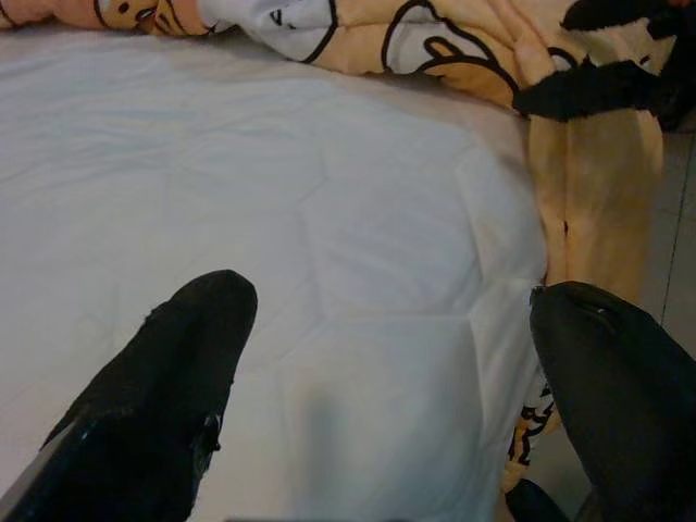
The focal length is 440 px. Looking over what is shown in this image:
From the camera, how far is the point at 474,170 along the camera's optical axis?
0.34m

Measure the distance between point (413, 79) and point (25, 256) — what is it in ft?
1.06

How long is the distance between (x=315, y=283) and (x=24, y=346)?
173mm

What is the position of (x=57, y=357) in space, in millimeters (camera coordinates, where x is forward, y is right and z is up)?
(254, -168, -56)

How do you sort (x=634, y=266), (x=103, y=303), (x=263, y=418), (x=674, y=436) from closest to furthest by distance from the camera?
1. (x=674, y=436)
2. (x=263, y=418)
3. (x=103, y=303)
4. (x=634, y=266)

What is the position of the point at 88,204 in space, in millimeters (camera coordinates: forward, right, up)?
(324, -191, 40)

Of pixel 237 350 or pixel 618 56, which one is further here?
pixel 618 56

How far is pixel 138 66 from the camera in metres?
0.43

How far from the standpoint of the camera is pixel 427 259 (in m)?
0.29

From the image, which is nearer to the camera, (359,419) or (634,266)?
(359,419)

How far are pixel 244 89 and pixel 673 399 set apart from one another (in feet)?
1.30

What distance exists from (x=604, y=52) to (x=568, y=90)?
89 millimetres

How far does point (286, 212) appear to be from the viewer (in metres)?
0.31

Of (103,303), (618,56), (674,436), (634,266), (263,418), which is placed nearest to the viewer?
(674,436)

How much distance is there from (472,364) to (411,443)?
64 mm

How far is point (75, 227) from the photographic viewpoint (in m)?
0.31

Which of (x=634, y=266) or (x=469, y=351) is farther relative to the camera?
(x=634, y=266)

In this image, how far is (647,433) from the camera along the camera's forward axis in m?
0.07

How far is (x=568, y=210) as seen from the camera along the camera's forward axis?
0.33 metres

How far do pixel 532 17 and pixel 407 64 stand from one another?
97 mm

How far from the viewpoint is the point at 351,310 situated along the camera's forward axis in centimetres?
26.7

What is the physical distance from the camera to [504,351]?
0.29 metres

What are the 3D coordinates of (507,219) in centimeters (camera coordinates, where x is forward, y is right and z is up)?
(32.3, 11.3, 3.0)
